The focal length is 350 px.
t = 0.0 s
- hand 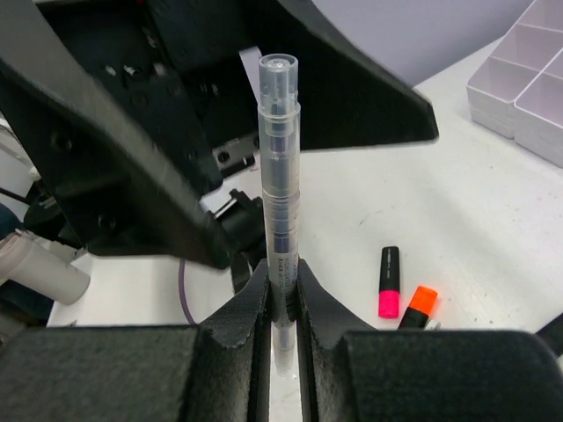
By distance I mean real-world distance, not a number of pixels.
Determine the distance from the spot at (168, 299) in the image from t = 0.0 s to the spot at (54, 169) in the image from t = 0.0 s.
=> 59.0 cm.
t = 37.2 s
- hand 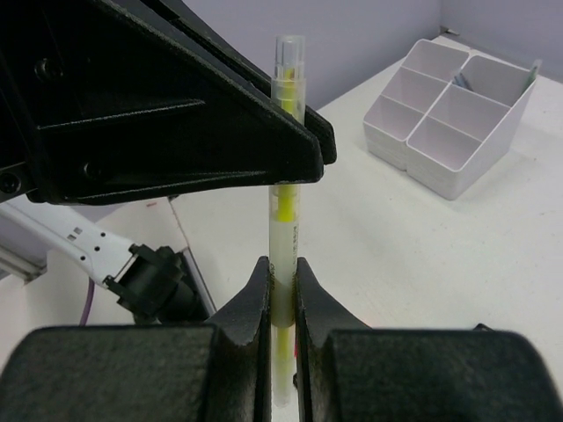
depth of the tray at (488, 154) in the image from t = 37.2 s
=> 49.1 cm.
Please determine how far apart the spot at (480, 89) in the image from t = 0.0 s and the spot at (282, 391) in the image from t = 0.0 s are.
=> 54.0 cm.
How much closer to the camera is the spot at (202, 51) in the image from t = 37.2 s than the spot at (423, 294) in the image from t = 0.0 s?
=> 33.6 cm.
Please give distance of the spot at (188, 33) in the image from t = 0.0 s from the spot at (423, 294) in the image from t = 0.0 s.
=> 39.4 cm.
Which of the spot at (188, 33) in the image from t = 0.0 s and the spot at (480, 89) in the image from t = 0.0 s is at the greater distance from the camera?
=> The spot at (480, 89) in the image from t = 0.0 s.
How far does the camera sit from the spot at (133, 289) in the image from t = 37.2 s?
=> 41.3 cm.
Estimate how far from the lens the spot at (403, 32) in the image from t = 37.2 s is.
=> 77.1 cm.
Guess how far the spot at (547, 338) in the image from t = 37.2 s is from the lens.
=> 38.8 cm.
